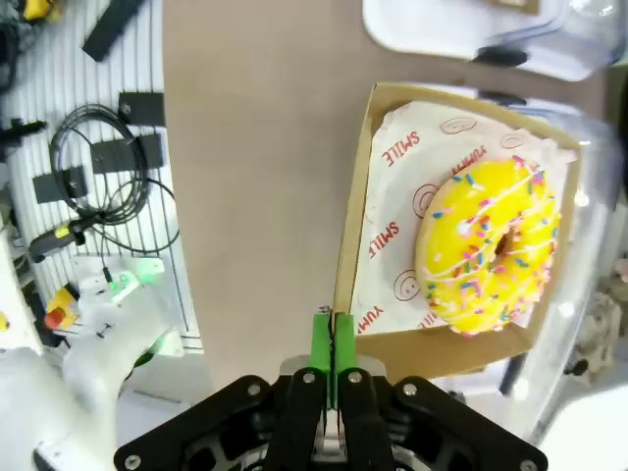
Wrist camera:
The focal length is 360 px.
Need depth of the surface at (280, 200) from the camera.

~17.2 inches.

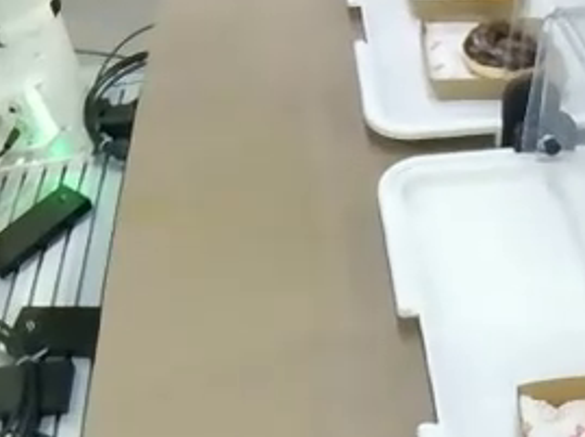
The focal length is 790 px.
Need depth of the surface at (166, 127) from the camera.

~32.7 inches.

